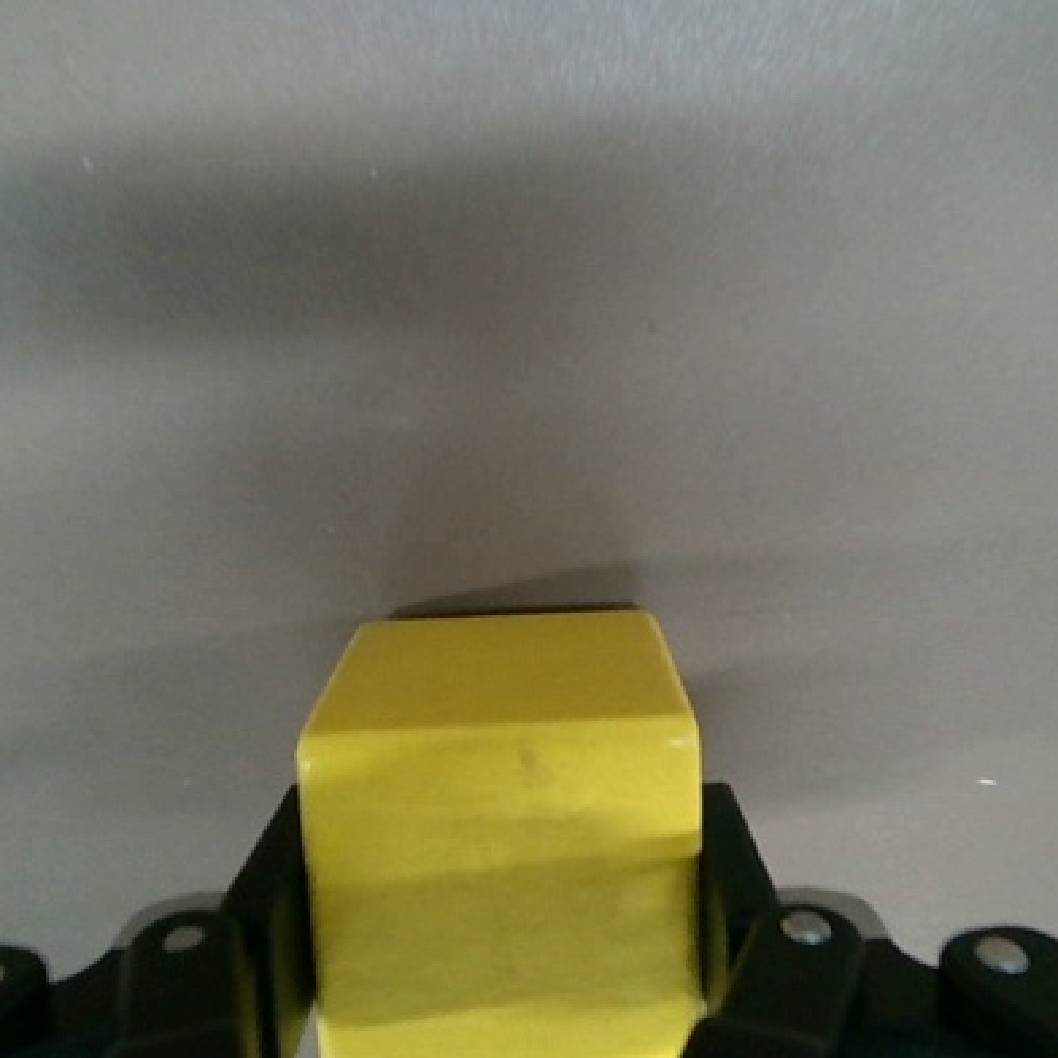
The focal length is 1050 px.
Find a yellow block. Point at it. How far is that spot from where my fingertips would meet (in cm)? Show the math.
Where the fingertips would meet: pixel (512, 832), depth ≈ 16.4 cm
Yellow block: pixel (500, 765), depth ≈ 13.7 cm
Ahead = object depth - fingertip depth = 13.7 - 16.4 = -2.7 cm
Right of the fingertips ≈ 0.0 cm
Down from the fingertips ≈ -1.9 cm
Distance = sqrt(ahead^2 + right^2 + down^2) = sqrt((-2.7)^2 + 0.0^2 + (-1.9)^2) = 3.3 cm
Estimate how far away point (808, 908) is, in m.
0.117
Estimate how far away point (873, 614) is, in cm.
19.1
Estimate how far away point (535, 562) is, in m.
0.186
